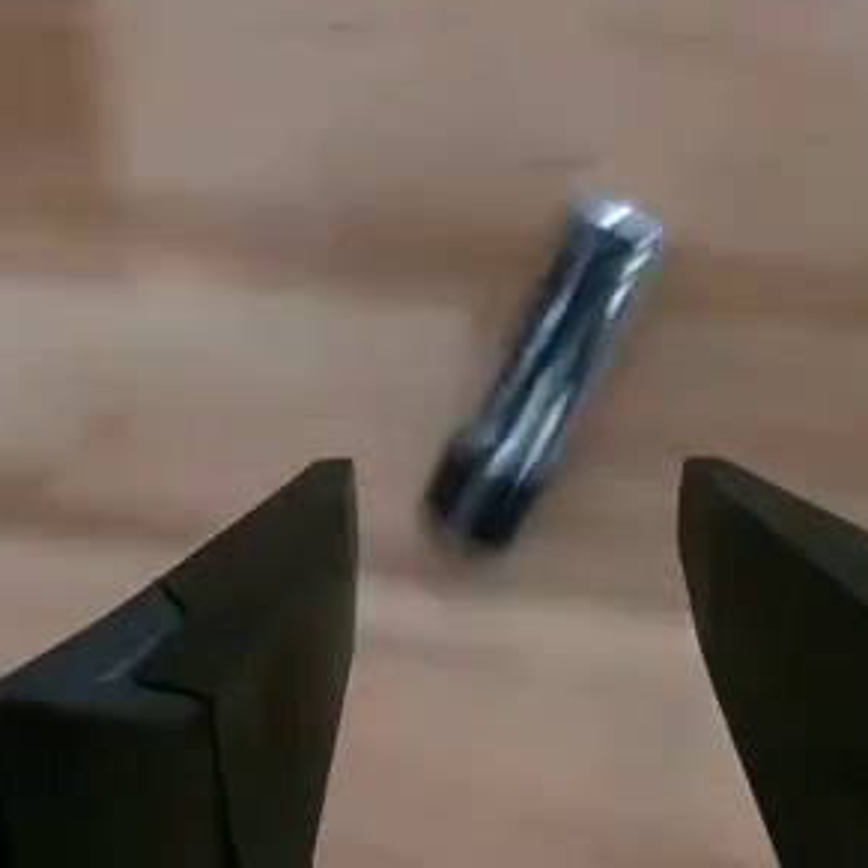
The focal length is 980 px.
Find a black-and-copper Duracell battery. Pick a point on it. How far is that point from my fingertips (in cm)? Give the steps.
Where the fingertips would meet: pixel (534, 500), depth ~ 10.9 cm
Black-and-copper Duracell battery: pixel (505, 448), depth ~ 13.3 cm
Forward = object depth - fingertip depth = 13.3 - 10.9 = 2.4 cm
Right of the fingertips ~ -0.2 cm
Down from the fingertips ~ -0.3 cm
Distance = sqrt(forward**2 + right**2 + down**2) = sqrt(2.4**2 + (-0.2)**2 + (-0.3)**2) = 2.4 cm
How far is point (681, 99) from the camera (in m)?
0.120
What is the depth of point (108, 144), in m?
0.139
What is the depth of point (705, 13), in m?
0.116
